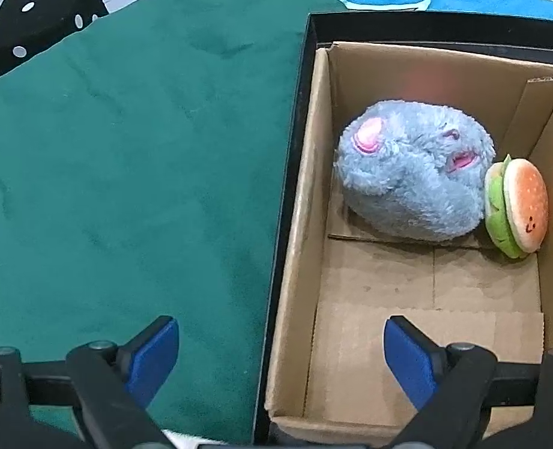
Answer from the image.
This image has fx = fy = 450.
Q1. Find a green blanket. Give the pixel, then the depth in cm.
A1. column 48, row 177, 36 centimeters

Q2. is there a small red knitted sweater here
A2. No.

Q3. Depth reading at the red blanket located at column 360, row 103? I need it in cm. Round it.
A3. No red blanket in view.

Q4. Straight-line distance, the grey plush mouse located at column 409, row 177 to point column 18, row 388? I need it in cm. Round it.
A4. 19 centimeters.

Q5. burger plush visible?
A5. Yes.

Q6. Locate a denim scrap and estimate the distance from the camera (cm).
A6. No denim scrap in this image.

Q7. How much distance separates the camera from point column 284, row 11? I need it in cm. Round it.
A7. 41 centimeters.

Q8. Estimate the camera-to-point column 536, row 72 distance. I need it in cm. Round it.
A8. 22 centimeters.

